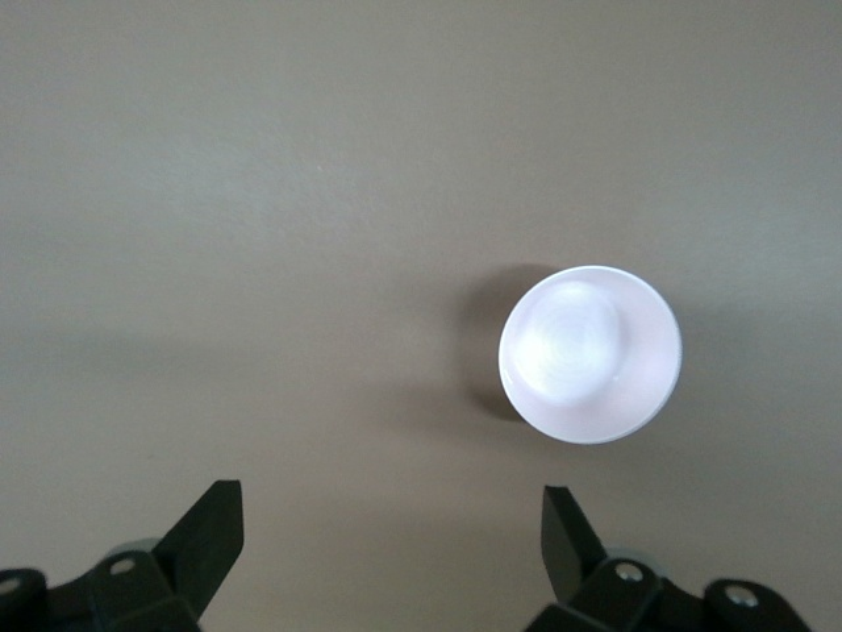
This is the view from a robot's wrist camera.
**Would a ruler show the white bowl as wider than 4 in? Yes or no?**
Yes

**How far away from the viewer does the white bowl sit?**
About 14.6 in

